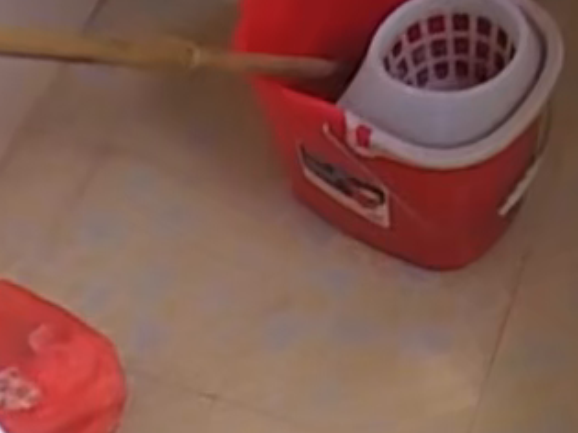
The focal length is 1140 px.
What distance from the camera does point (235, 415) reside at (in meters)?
1.388

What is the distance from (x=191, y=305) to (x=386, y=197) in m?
0.292

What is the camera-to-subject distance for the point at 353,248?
1475 mm

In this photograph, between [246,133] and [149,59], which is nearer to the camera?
[149,59]

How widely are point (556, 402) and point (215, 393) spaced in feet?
1.357

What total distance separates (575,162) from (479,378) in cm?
30.1

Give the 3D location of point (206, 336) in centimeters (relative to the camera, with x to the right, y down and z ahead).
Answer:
(-10.2, 14.9, 142.1)

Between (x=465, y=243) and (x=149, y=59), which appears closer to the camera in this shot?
(x=149, y=59)

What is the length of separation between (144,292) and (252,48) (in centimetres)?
34.4

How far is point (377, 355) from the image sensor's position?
1.412 metres

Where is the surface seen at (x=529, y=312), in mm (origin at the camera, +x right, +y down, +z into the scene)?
(300, 120, 1415)

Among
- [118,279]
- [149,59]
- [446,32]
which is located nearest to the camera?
[149,59]

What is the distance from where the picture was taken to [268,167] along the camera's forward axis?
1517mm

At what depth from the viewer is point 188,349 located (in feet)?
4.650

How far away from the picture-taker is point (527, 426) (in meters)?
1.353

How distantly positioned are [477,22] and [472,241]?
0.263 metres

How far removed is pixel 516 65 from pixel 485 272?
0.301 m

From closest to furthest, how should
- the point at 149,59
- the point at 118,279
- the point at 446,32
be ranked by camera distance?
the point at 149,59
the point at 446,32
the point at 118,279

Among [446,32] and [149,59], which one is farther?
[446,32]

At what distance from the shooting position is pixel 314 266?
1.464 meters

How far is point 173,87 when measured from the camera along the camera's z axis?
1626mm

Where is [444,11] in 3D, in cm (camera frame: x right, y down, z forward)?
(18.2, -23.8, 132.7)

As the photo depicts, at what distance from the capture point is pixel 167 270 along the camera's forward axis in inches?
57.67
